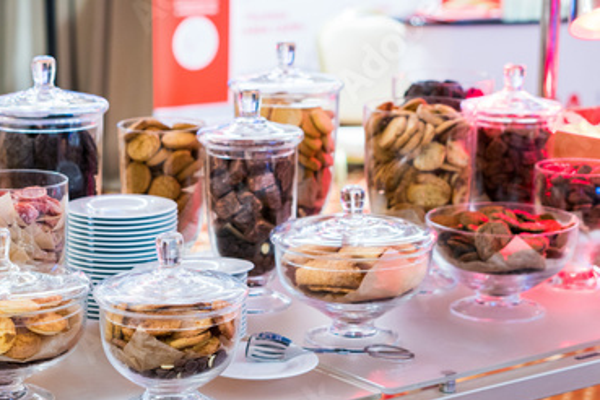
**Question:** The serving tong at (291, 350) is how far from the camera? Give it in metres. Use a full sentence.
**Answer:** From where the picture was taken, the serving tong at (291, 350) is about 2.36 meters away.

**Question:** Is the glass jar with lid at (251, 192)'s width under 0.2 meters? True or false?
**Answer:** True.

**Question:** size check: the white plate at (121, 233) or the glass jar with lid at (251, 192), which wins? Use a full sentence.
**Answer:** Between the white plate at (121, 233) and the glass jar with lid at (251, 192), the physically larger object is the glass jar with lid.

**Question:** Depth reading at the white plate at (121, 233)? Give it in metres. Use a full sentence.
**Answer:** Seen from the camera, the white plate at (121, 233) lies at a depth of 2.50 meters.

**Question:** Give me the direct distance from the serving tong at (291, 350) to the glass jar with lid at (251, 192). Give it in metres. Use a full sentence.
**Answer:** From the serving tong at (291, 350) to the glass jar with lid at (251, 192) it is 0.33 meters.

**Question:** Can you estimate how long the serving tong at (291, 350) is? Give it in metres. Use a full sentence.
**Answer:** The length of the serving tong at (291, 350) is about 0.24 meters.

